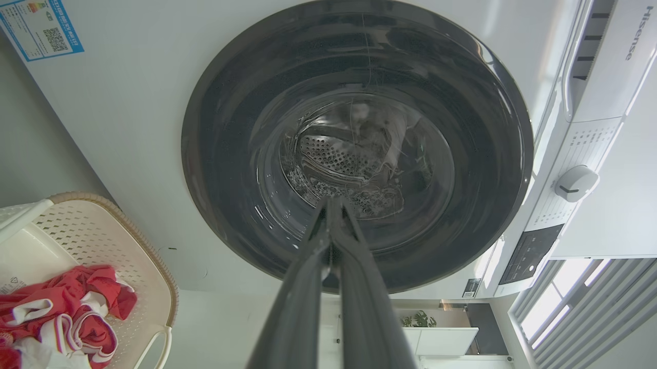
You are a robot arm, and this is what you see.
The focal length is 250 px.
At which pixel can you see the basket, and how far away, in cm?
(103, 236), 39.2 centimeters
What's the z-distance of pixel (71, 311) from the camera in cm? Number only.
33.1
